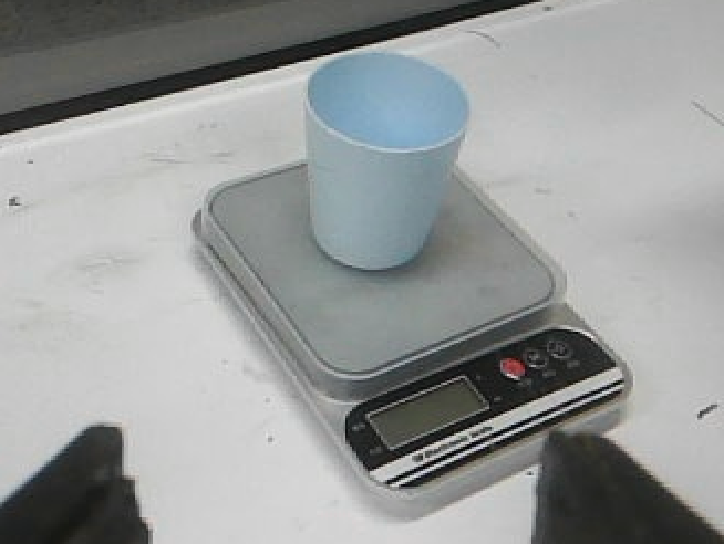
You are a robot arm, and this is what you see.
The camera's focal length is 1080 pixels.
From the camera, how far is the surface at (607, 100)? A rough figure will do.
That's 72 cm.

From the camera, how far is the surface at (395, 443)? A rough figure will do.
That's 47 cm.

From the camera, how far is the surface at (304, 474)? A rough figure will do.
That's 47 cm.

